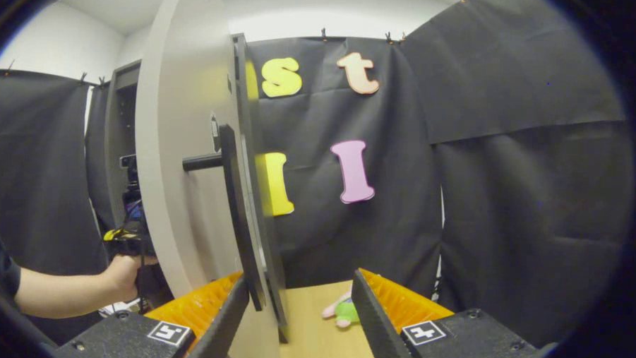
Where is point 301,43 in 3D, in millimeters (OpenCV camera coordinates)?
(-60, -744, 913)

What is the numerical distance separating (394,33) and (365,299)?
138.7 centimetres

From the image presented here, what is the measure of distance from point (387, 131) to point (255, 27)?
93.1cm

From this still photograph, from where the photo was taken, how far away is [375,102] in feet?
2.796

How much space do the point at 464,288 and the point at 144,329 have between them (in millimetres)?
1060

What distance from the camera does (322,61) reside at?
2.960 ft

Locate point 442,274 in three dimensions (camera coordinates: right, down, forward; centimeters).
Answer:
(57.6, 47.3, 82.7)

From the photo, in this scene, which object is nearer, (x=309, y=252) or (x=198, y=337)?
(x=198, y=337)

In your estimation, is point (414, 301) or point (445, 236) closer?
point (414, 301)

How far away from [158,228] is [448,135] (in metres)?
0.920

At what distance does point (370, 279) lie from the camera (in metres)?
0.125

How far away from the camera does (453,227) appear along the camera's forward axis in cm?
78.2

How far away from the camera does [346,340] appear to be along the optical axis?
430mm

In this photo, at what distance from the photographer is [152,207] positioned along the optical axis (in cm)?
9.6

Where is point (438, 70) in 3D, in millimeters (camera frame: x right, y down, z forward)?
(510, -513, 748)

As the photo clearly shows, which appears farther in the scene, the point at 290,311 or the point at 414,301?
the point at 290,311

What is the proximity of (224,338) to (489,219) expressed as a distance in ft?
2.854

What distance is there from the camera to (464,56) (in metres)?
0.612

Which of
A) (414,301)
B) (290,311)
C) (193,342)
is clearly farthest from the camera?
(290,311)

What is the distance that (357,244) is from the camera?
2.568 ft

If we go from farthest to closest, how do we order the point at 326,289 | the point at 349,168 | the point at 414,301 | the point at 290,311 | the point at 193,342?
1. the point at 349,168
2. the point at 326,289
3. the point at 290,311
4. the point at 414,301
5. the point at 193,342

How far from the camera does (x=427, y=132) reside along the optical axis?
855mm

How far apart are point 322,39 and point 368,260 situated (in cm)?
114.0
